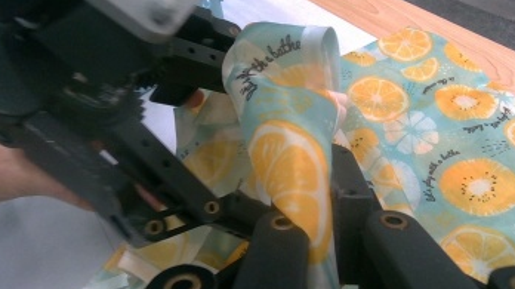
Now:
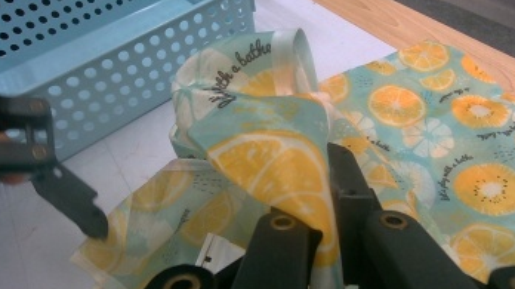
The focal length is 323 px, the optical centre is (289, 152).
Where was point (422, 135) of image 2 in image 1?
[405, 130]
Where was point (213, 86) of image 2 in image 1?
moved
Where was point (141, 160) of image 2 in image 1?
hidden
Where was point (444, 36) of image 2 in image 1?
[427, 23]
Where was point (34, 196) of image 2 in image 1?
out of view
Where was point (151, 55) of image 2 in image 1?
hidden
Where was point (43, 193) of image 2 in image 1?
moved
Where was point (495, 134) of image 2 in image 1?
[481, 126]
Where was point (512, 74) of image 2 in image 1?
[498, 61]
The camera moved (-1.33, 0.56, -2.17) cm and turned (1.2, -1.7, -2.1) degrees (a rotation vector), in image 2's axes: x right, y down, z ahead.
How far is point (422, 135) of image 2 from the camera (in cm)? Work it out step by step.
Same point in image 1: (405, 130)
Lens distortion: small
With the camera's turn undone = (405, 130) rotated by (-1.2, 1.7, 2.1) degrees = (416, 141)
Disparity in x = 416 − 422 = -6 px, too small to triangulate
Depth ≈ 27.3 cm
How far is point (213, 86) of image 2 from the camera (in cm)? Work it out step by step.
Same point in image 1: it moved, so can't triangulate
Depth ≈ 13.1 cm
